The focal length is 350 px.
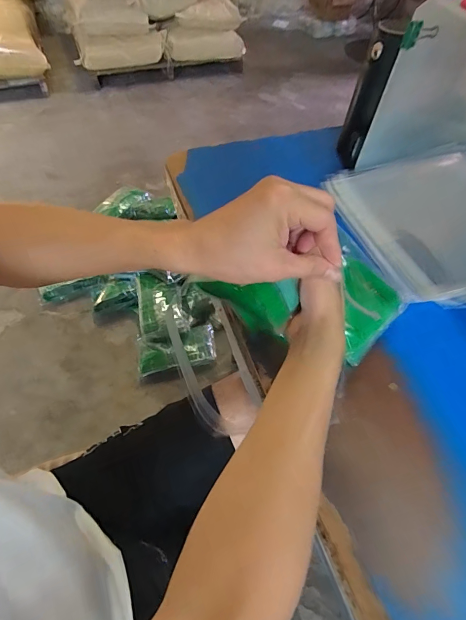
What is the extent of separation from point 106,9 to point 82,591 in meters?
2.60

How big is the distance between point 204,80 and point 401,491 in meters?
2.65

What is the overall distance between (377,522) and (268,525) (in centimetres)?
19.8

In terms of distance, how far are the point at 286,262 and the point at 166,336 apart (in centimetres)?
97.8

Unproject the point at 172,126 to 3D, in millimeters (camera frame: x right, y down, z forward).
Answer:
(-371, -1119, 2131)

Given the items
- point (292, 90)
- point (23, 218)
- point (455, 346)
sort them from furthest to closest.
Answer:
point (292, 90), point (455, 346), point (23, 218)

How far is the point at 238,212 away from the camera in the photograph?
27.0 cm

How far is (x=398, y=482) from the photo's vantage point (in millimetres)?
387

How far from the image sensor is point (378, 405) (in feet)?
1.44

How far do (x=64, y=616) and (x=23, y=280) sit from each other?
29.6cm

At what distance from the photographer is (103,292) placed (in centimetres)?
136.6

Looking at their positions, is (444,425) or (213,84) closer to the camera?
(444,425)

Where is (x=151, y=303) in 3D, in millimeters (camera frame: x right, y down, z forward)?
(-286, -23, 1226)

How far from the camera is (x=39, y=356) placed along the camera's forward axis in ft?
4.17

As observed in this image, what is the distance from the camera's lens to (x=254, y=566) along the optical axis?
0.22 meters

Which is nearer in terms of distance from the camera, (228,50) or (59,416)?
(59,416)

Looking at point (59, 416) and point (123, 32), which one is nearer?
point (59, 416)

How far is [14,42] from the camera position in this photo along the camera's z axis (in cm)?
200.5

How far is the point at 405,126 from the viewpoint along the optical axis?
2.148 ft

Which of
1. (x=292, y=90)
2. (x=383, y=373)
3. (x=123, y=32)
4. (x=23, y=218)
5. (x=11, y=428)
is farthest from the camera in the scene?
(x=292, y=90)

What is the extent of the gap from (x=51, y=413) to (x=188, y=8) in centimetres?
222.9

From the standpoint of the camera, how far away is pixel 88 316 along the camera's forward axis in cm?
138.7

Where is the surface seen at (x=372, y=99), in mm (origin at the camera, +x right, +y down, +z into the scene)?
(249, -375, 624)
